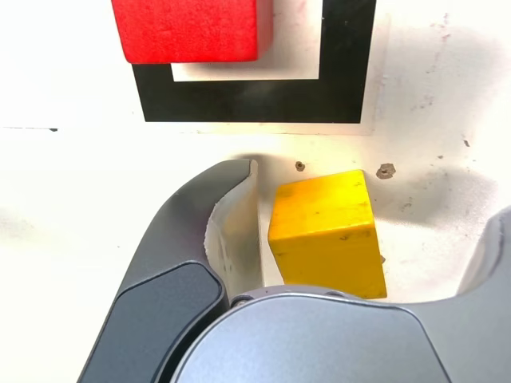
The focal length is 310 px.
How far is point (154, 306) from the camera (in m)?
0.066
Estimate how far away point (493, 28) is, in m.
0.107
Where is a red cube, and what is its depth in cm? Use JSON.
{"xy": [160, 31], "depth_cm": 8.6}
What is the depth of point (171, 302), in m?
0.066
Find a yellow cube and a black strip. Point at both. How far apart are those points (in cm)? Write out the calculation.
Yellow cube: at (322, 235), depth: about 11.7 cm
Black strip: at (330, 99), depth: about 12.9 cm
Difference across the image: about 5.5 cm
Depth difference = 12.9 - 11.7 = 1.2 cm
Total distance = sqrt(difference across the image^2 + depth difference^2) = sqrt(5.5^2 + 1.2^2) = 5.6 cm
